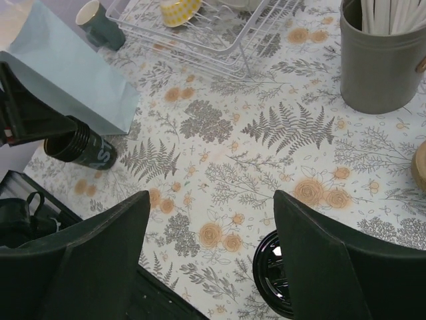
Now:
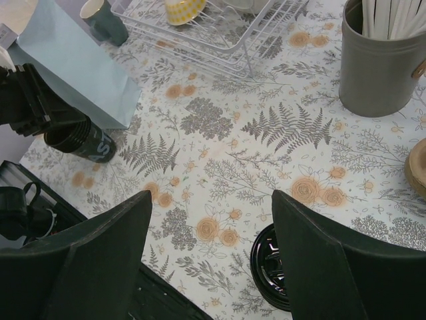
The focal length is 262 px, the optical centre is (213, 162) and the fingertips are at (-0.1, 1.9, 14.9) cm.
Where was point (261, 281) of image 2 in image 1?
[265, 290]
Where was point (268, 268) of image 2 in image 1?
[272, 277]
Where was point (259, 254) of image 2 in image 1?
[263, 260]
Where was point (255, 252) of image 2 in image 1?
[259, 258]
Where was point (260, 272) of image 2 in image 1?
[263, 280]
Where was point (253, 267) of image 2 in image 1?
[256, 274]
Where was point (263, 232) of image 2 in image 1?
[266, 237]
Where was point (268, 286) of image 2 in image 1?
[272, 295]
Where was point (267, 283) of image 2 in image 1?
[270, 292]
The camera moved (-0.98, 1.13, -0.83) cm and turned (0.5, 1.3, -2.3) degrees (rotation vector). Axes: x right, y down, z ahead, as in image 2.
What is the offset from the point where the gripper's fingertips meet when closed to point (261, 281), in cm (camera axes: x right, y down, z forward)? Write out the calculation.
Same point in image 1: (265, 290)
Lens distortion: small, but the parallax is too slight for a reliable depth
Depth ≈ 28.5 cm
Right of the camera = (x - centre x) × depth / focal length = (261 - 213) × 28.5 / 262 = 5.2 cm
Down from the camera = (y - centre y) × depth / focal length = (281 - 162) × 28.5 / 262 = 12.9 cm
Offset = (right, down, depth) - fingertips = (5.2, 12.9, 28.5) - (-0.1, 1.9, 14.9) = (5.3, 11.0, 13.6) cm
Would the fingertips close on that exact spot? no
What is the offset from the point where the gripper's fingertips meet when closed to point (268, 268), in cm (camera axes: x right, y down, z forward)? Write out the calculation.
Same point in image 1: (272, 277)
Lens distortion: small, but the parallax is too slight for a reliable depth
Depth ≈ 29.7 cm
Right of the camera = (x - centre x) × depth / focal length = (268 - 213) × 29.7 / 262 = 6.2 cm
Down from the camera = (y - centre y) × depth / focal length = (268 - 162) × 29.7 / 262 = 12.0 cm
Offset = (right, down, depth) - fingertips = (6.2, 12.0, 29.7) - (-0.1, 1.9, 14.9) = (6.3, 10.1, 14.8) cm
Would the fingertips close on that exact spot? no
